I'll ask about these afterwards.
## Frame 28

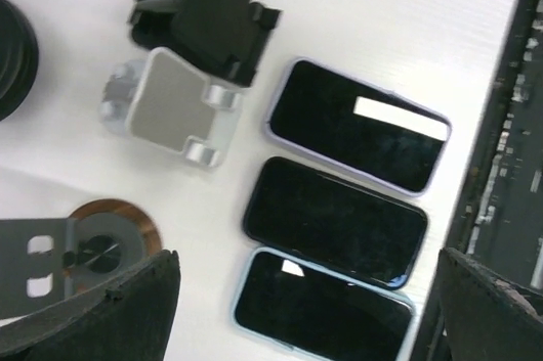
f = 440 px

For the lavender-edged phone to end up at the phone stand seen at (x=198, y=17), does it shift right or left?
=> left
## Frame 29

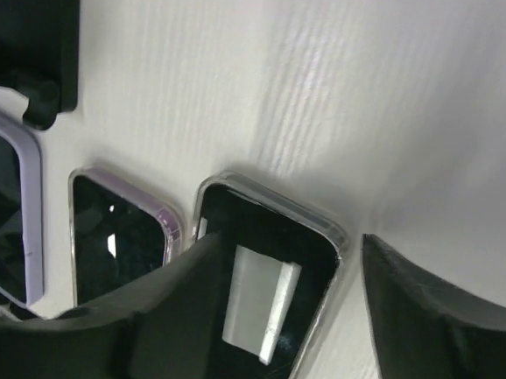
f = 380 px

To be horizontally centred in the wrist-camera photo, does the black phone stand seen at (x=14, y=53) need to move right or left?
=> right
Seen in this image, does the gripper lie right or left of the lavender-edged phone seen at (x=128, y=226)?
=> right
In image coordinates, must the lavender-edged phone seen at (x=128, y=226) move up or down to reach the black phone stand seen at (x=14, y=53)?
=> up
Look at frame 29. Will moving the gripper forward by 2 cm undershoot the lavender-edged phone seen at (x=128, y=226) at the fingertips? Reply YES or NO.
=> YES
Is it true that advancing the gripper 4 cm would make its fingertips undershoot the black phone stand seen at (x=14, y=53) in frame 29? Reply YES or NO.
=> YES
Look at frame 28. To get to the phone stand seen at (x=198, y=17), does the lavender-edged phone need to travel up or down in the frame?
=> up
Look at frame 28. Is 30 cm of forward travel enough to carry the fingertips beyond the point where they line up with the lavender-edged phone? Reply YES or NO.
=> YES
